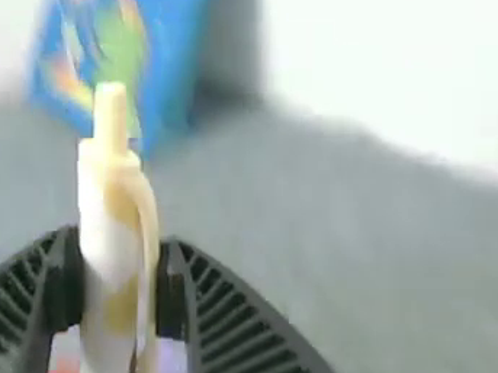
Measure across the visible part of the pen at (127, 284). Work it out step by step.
True span ≈ 1.4 cm
Edges: (84, 284), (154, 284)
Apparent span = 154 - 84 = 70 px
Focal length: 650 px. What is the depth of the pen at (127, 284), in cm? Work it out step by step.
Distance = focal length × true span / apparent span = 650 × 1.4 / 70 = 13.0 cm
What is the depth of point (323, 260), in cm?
46.7
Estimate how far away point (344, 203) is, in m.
0.51
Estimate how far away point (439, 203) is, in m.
0.50
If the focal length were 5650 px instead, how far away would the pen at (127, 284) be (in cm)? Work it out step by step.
Distance = focal length × true span / apparent span = 5650 × 1.4 / 70 = 113.0 cm
